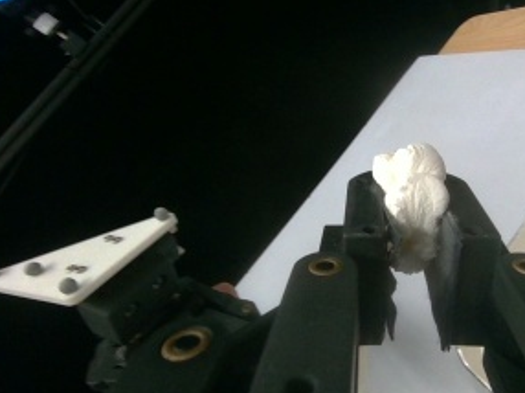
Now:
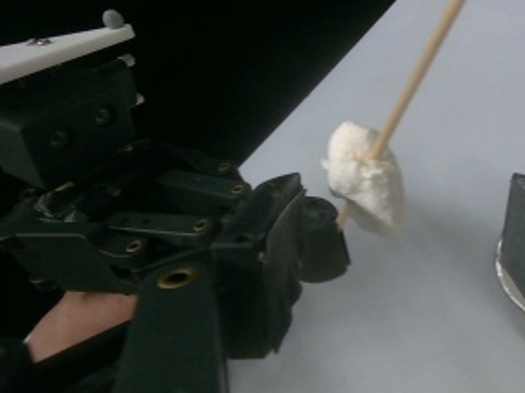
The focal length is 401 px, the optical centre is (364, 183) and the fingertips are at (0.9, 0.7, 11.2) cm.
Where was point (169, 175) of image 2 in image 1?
[207, 314]
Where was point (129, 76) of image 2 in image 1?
[173, 241]
